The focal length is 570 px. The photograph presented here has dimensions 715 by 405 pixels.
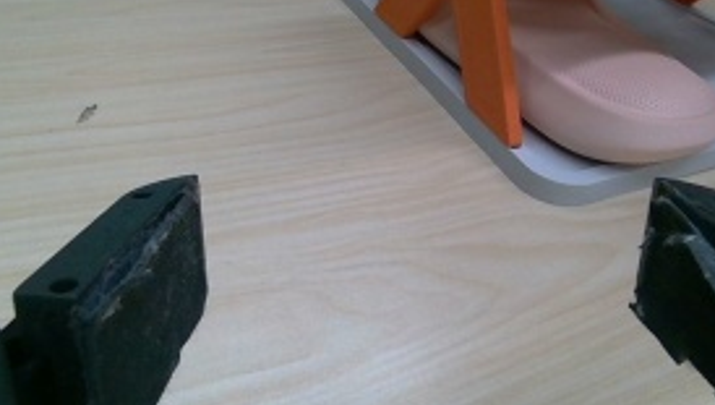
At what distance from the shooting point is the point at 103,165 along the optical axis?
23.7cm

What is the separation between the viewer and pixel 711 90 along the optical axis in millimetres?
250

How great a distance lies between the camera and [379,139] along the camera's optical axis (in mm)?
266

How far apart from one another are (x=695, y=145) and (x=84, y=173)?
0.26 metres

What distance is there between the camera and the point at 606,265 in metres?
0.22

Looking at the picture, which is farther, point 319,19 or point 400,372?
point 319,19

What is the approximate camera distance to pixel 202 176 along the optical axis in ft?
0.78

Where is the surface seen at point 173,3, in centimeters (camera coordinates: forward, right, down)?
(35.8, -11.6, -12.6)

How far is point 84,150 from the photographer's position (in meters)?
0.24

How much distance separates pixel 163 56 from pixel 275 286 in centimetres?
17.2

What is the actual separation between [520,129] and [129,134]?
17.4cm

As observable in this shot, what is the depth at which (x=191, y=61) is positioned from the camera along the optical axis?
0.31 meters

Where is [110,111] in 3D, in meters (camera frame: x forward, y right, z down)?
(0.267, -0.115, -0.043)

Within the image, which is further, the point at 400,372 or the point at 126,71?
the point at 126,71

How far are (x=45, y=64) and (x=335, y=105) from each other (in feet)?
0.50

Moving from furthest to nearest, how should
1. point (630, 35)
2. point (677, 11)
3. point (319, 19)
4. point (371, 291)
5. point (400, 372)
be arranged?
point (677, 11)
point (319, 19)
point (630, 35)
point (371, 291)
point (400, 372)

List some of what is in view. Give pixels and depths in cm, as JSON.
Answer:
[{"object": "two-tier rack", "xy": [570, 176], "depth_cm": 23.9}]

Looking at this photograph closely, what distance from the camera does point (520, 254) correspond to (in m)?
0.22
